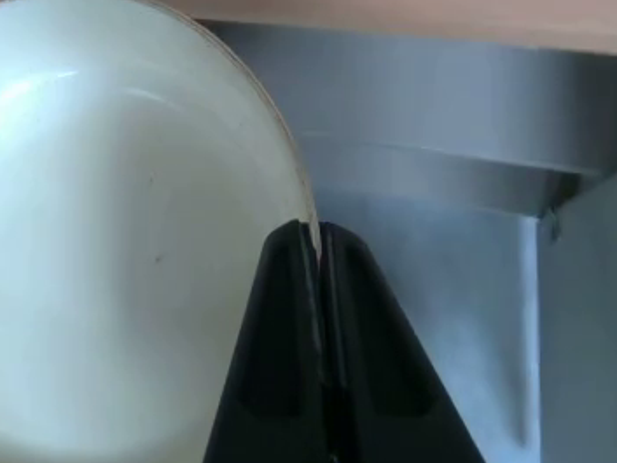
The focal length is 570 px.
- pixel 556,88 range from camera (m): 0.563
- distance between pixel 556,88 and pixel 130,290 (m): 0.508
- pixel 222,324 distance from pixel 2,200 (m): 0.083
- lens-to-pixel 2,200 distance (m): 0.178
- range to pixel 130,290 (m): 0.174
